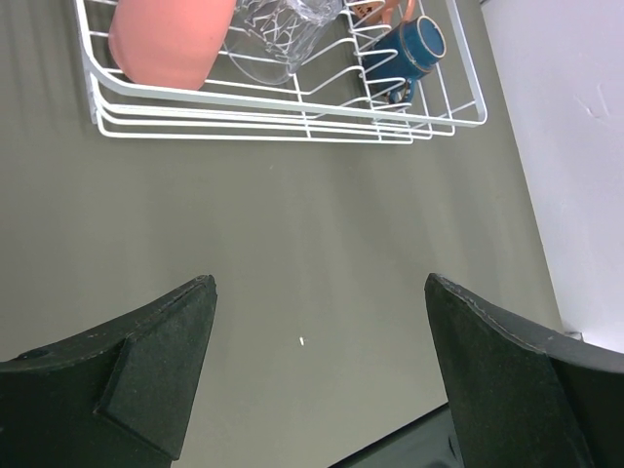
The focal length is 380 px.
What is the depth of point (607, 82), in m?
0.656
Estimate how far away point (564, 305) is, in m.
0.723
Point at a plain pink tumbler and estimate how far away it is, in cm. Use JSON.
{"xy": [166, 43], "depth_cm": 25.2}
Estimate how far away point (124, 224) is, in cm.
29.0
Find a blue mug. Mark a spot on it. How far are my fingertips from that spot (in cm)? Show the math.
Where the fingertips would meet: pixel (319, 283), depth ≈ 14.9 cm
Blue mug: pixel (419, 43), depth ≈ 40.8 cm
Forward = object depth − fingertip depth = 40.8 − 14.9 = 25.9 cm
Right of the fingertips ≈ 11.0 cm
Down from the fingertips ≈ -22.6 cm
Distance = √(forward² + right² + down²) = √(25.9² + 11.0² + (-22.6)²) = 36.1 cm
